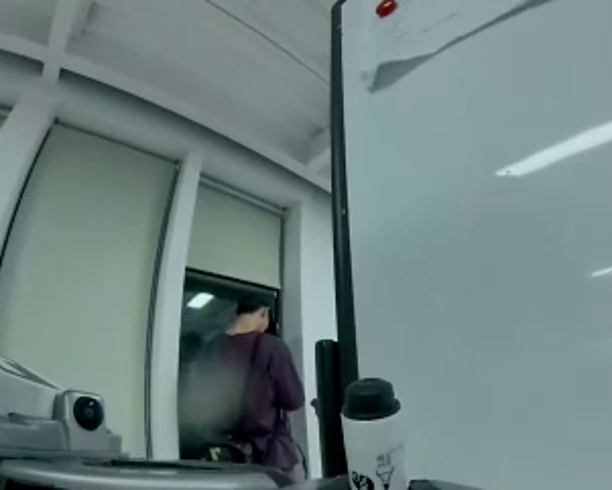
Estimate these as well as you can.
Nearer to camera: the marker at pixel (x=377, y=458), or pixel (x=114, y=149)? Answer in a sentence.
Answer:
It looks like the marker at pixel (x=377, y=458) is nearer.
What depth would a depth sensor at the camera report for pixel (x=120, y=255)? In m, please. Answer in a sentence.
Answer:
It's about 1.644 m away.
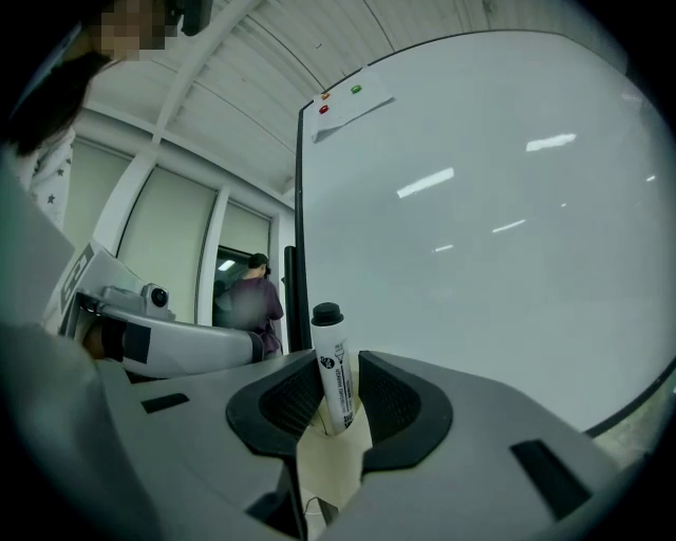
Nearer to camera: pixel (x=203, y=281), or the white marker at pixel (x=334, y=368)? Answer in a sentence.
Answer:
It looks like the white marker at pixel (x=334, y=368) is nearer.
What depth would a depth sensor at the camera report for pixel (x=337, y=343)? In m, please. Answer in a sentence.
Answer:
It's about 0.085 m away.
